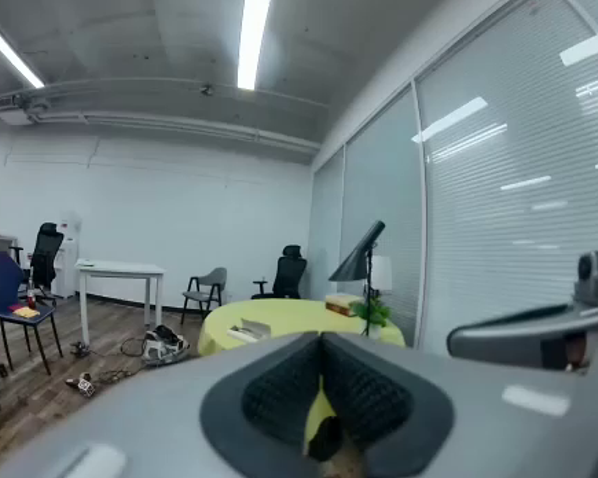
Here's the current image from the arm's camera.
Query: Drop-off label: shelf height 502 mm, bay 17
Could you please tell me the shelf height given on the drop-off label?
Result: 502 mm
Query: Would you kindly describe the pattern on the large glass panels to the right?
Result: The glass panels show fine horizontal stripes, like closed blinds.
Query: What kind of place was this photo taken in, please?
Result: It looks like an indoor office or workshop room with white walls and a wood-look floor.
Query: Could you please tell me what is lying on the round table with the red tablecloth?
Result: The round table's cloth is actually yellow-green, and it has a lamp, a plant and a few small items on it.
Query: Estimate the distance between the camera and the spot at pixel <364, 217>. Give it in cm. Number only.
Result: 172.5
